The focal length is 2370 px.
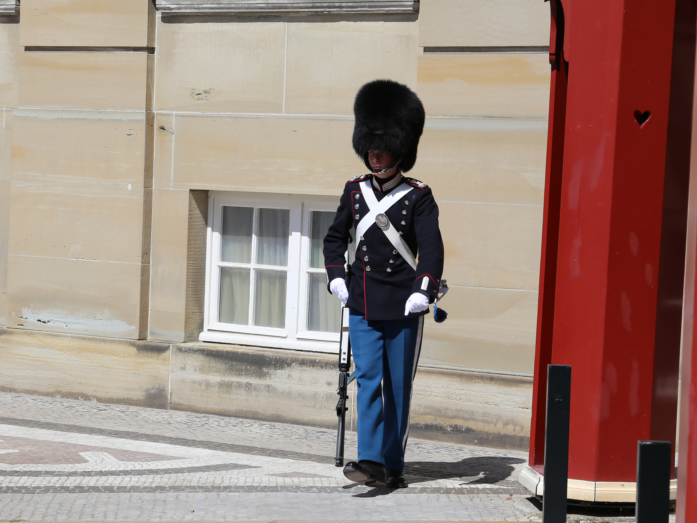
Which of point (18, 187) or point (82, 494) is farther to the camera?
point (18, 187)

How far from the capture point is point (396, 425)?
12.3 metres

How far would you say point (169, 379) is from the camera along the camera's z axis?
17187 mm

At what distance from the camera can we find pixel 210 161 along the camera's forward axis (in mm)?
17171

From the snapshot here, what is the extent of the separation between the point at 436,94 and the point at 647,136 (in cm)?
505

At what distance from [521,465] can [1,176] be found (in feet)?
19.8

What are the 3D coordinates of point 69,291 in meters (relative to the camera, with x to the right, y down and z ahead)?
(-2.10, 0.22, 17.94)

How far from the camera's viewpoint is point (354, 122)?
561 inches

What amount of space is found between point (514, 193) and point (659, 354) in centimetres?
435

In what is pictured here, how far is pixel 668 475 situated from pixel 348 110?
32.6 ft

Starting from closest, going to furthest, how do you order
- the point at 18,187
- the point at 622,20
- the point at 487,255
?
the point at 622,20 < the point at 487,255 < the point at 18,187

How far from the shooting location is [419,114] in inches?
498

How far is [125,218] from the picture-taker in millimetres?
17519

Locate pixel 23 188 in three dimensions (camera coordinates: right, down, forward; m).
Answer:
(-2.49, -0.56, 18.20)

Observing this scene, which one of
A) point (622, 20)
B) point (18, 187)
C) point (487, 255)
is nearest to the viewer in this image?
point (622, 20)

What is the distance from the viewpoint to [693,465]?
5572 millimetres

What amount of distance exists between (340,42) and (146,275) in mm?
2439

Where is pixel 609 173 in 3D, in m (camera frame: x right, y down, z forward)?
(1.18, -0.40, 10.70)

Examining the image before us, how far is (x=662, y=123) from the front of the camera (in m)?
10.7

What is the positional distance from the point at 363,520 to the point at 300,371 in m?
5.48

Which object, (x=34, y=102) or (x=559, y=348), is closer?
(x=559, y=348)

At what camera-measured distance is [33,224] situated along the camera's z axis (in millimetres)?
18165

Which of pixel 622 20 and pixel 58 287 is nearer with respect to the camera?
pixel 622 20
